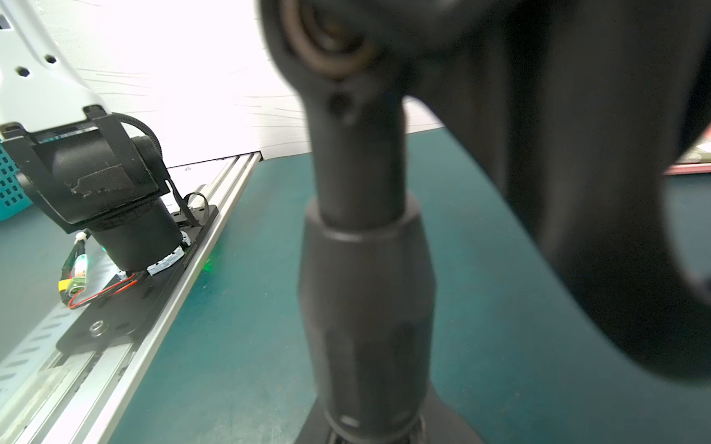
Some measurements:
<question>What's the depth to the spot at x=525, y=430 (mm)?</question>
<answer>roughly 155 millimeters</answer>
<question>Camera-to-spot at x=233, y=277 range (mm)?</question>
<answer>roughly 300 millimeters</answer>
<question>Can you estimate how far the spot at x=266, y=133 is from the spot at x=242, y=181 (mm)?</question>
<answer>roughly 129 millimeters</answer>
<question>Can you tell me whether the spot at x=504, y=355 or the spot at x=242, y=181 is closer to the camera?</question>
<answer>the spot at x=504, y=355</answer>
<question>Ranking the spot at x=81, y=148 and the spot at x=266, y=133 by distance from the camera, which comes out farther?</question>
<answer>the spot at x=266, y=133</answer>
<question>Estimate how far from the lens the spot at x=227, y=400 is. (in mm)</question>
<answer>roughly 199 millimeters</answer>
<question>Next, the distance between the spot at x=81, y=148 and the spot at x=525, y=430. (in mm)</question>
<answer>roughly 351 millimeters</answer>
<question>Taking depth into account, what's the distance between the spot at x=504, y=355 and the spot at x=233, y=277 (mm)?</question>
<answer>roughly 260 millimeters</answer>
